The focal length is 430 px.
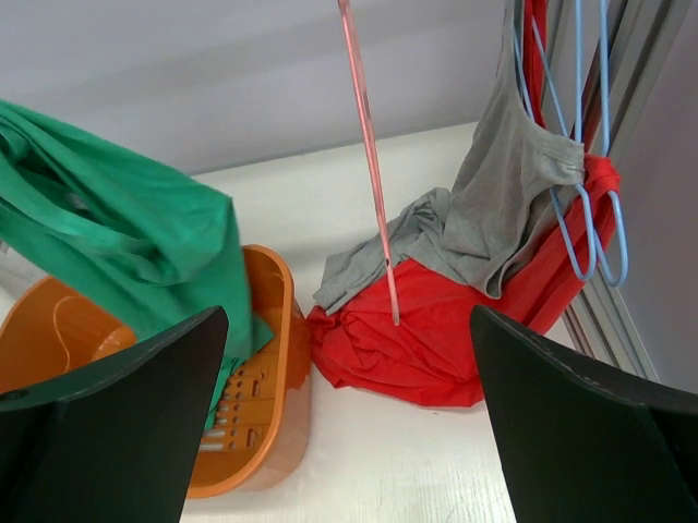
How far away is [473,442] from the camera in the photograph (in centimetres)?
50.6

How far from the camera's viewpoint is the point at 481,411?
524mm

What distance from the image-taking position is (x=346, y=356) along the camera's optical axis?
54.7cm

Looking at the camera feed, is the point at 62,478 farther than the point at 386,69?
No

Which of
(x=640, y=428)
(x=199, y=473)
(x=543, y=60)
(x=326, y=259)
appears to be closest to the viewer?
(x=640, y=428)

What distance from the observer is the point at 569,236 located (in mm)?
301

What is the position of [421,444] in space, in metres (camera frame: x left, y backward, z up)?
(-0.087, -0.517, -0.216)

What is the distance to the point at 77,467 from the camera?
0.071 meters

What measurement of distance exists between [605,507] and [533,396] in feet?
0.092

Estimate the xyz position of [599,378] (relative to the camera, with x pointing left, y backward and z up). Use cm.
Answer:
(-4.9, -8.3, -2.2)

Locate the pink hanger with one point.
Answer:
(370, 145)

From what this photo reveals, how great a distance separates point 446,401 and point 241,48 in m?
0.620

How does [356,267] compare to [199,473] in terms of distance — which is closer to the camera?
[199,473]

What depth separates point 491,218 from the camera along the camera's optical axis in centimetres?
52.5

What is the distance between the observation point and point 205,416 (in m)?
0.131

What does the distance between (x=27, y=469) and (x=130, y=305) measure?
420mm

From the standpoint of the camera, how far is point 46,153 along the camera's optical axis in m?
0.324

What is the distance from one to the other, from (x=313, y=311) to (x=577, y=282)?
382mm
